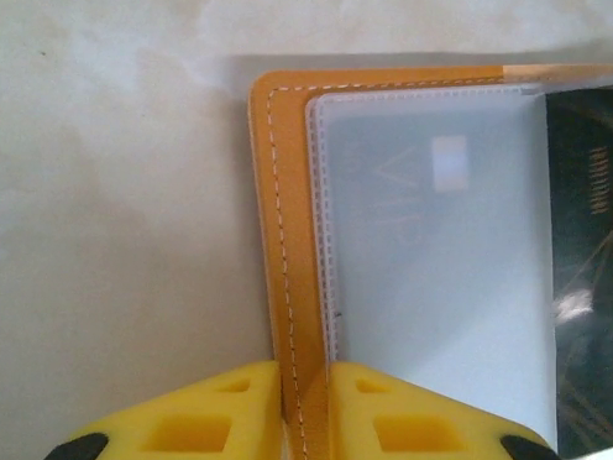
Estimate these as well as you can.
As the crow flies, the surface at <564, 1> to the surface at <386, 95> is 7.4 cm.
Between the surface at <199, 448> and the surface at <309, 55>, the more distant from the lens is the surface at <309, 55>.
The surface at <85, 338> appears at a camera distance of 8.2 cm.
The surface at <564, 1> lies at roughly 12.8 cm from the camera.
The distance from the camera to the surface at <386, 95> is 9.2 cm.
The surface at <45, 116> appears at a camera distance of 7.8 cm.
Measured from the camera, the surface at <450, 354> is 10.3 cm away.
